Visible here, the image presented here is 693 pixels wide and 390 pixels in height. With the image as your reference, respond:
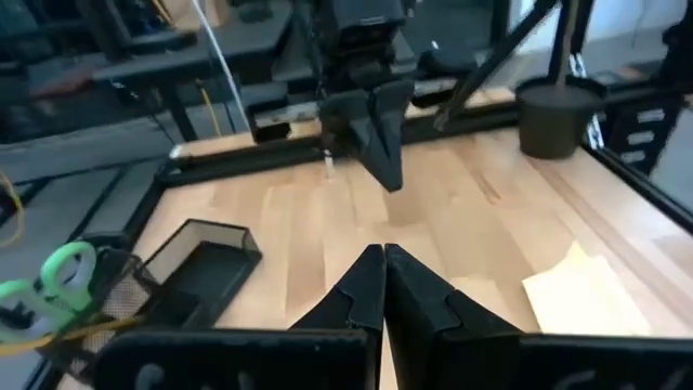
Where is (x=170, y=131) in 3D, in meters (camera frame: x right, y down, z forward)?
(-1.513, -0.564, 2.943)

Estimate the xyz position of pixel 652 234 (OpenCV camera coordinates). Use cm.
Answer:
(35.1, 4.2, 40.2)

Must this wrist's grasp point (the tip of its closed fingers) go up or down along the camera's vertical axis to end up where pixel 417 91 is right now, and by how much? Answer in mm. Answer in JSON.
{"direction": "up", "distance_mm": 110}

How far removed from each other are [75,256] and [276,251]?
228 mm

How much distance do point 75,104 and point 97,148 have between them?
56.1 cm

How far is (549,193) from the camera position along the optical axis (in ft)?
1.58

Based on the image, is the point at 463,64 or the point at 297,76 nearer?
the point at 463,64

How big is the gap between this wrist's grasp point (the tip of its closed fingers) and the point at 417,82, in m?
0.22

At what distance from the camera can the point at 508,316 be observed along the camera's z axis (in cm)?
35.0

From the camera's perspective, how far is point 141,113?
10.587ft

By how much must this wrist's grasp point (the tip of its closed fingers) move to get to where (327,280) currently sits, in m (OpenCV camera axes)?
(-0.037, 0.079, 0.311)

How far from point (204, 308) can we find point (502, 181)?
0.43m

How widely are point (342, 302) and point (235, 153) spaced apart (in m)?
0.65

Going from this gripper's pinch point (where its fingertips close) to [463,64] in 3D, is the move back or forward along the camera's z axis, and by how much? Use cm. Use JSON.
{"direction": "forward", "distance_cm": 17.5}

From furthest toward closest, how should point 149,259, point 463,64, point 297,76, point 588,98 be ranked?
1. point 297,76
2. point 588,98
3. point 149,259
4. point 463,64

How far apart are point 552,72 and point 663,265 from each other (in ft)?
1.02

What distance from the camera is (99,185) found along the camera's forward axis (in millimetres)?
2385

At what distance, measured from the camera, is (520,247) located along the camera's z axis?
0.41 meters

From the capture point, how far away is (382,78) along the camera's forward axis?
274 millimetres

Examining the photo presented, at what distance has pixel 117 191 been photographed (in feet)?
7.49

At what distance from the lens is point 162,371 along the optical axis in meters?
0.04

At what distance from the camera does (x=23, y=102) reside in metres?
1.56

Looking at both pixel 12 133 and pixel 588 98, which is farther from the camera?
pixel 12 133

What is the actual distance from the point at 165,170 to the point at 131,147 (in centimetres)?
256.5

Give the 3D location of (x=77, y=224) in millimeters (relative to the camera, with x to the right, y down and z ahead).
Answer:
(-1602, 155, 2040)

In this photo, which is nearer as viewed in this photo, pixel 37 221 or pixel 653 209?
pixel 653 209

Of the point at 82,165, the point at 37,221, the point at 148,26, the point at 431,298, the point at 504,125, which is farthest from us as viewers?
the point at 82,165
